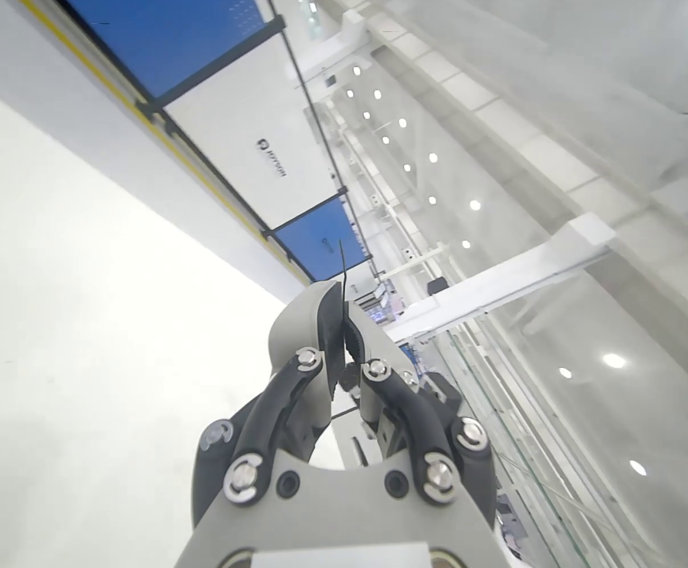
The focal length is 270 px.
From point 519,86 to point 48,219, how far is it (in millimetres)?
4673

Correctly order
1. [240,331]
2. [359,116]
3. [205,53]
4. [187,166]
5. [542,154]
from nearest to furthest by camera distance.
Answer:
[240,331] → [205,53] → [187,166] → [542,154] → [359,116]

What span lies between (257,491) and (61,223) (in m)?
0.388

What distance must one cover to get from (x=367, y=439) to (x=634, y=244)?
338.8cm

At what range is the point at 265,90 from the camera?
186.0 centimetres

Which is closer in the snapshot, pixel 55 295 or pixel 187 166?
pixel 55 295

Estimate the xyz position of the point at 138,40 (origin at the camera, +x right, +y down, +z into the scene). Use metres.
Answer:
(-1.220, -1.448, 1.553)

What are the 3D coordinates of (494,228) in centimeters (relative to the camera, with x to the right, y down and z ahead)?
(245.3, -90.1, 429.0)

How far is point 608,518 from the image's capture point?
349.0 cm

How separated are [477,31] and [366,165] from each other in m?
2.988

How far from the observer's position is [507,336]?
4815 mm

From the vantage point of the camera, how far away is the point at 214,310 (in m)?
0.472

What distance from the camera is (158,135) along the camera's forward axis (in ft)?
5.985

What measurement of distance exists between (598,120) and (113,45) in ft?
13.884

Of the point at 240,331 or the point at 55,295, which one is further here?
the point at 240,331

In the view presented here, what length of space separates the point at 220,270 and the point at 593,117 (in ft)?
13.277

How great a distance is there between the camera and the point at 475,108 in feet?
12.183

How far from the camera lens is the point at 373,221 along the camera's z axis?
19.395ft

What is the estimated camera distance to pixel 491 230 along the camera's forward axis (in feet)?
14.390

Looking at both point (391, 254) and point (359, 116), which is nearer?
point (391, 254)

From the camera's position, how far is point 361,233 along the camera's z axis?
10.396 ft

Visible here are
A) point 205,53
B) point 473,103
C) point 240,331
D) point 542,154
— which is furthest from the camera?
point 473,103

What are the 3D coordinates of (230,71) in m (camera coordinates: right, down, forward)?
(-0.739, -1.378, 1.746)
